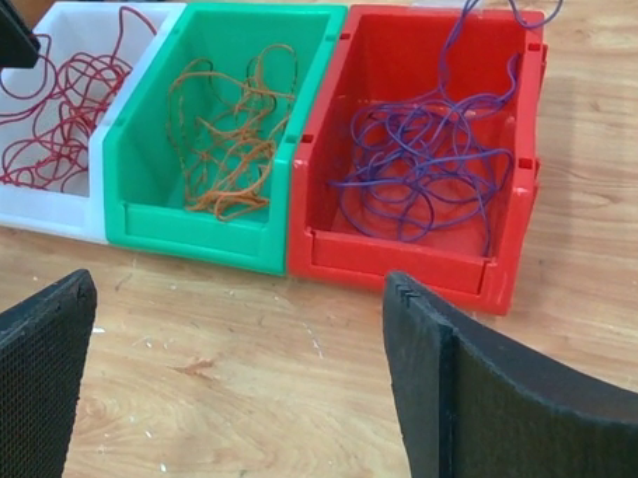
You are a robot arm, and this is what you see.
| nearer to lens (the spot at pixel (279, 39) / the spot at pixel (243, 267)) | The spot at pixel (243, 267) |
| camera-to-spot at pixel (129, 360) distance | 0.359 m |
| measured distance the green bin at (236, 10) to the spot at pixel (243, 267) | 0.187 m |
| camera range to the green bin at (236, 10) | 0.412 m |
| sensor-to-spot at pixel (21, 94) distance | 0.420 m |
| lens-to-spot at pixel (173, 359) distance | 0.356 m |
